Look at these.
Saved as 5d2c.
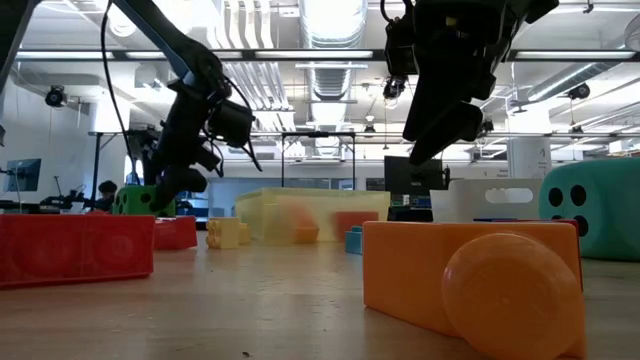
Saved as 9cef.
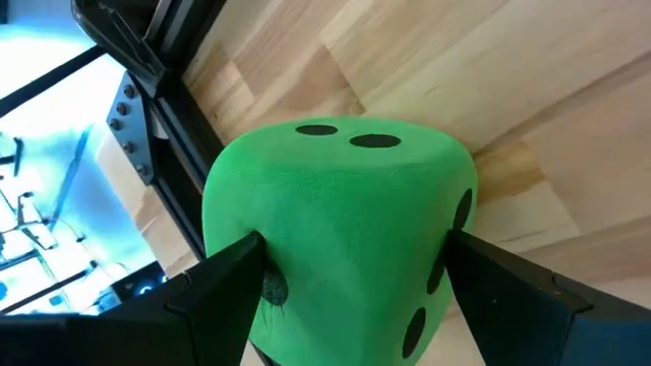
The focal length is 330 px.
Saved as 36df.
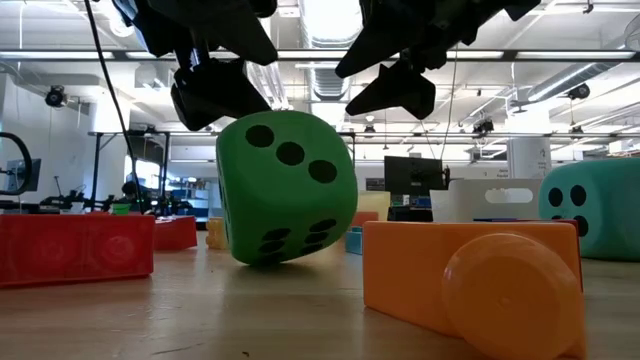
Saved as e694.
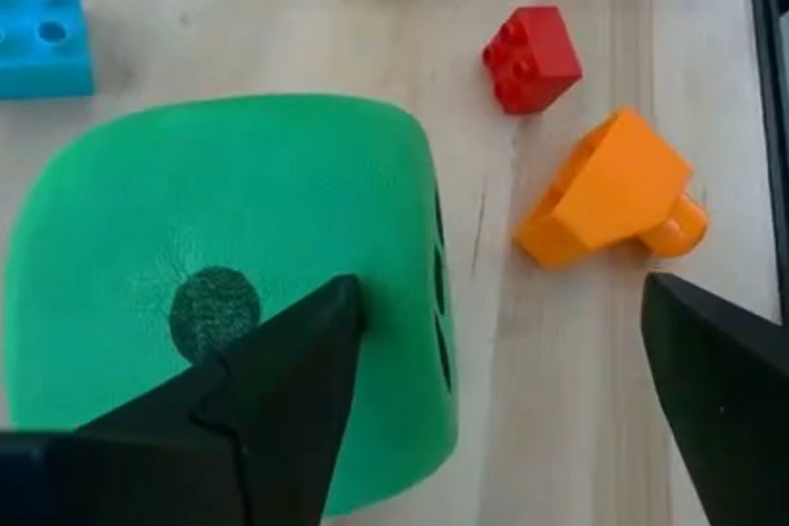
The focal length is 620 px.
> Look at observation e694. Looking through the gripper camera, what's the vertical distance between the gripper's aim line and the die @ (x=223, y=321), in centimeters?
Down: 0.4 cm
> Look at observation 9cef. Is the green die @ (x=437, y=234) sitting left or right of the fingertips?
Right
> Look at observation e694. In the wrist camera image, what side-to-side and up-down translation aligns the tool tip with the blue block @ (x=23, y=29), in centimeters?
Left: 13.2 cm / up: 3.8 cm
